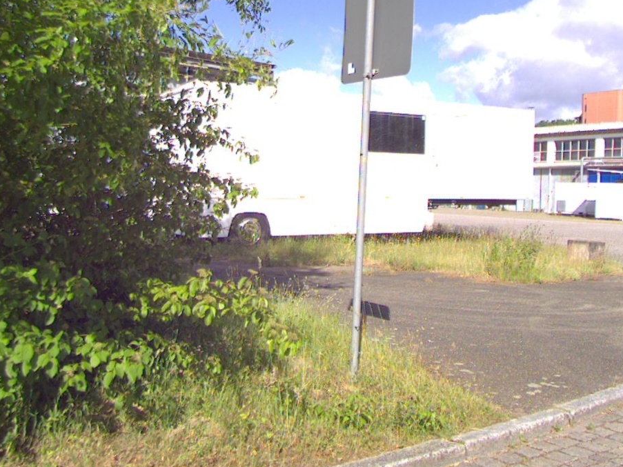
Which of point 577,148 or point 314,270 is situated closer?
point 314,270

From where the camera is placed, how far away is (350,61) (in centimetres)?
522

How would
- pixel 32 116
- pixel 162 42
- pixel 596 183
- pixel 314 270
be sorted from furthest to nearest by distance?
pixel 596 183, pixel 314 270, pixel 162 42, pixel 32 116

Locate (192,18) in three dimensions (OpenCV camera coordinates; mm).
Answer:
(-449, -775, 2486)

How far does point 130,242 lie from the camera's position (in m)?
4.70

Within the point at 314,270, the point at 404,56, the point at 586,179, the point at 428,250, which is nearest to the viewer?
the point at 404,56

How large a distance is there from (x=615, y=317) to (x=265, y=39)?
20.9 ft

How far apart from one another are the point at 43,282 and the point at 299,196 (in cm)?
1232

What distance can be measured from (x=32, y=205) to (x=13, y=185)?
14.7 inches

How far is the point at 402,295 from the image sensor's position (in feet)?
30.9

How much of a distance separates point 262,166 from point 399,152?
392 cm

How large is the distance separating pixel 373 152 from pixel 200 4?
47.6ft

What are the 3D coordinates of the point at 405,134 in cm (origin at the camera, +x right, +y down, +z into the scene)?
(259, -269, 1916)

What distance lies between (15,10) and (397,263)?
36.2 ft

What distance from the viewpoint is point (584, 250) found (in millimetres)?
16267

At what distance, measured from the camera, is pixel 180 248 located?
6.02m

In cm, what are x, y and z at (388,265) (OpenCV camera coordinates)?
(140, 57, 1275)

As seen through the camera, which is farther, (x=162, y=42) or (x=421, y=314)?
(x=421, y=314)

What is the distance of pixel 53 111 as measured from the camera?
2.94 m

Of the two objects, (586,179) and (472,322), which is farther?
(586,179)

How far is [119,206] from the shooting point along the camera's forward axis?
200 inches

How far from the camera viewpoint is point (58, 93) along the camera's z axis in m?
3.11

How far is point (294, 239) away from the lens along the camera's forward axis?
49.1ft
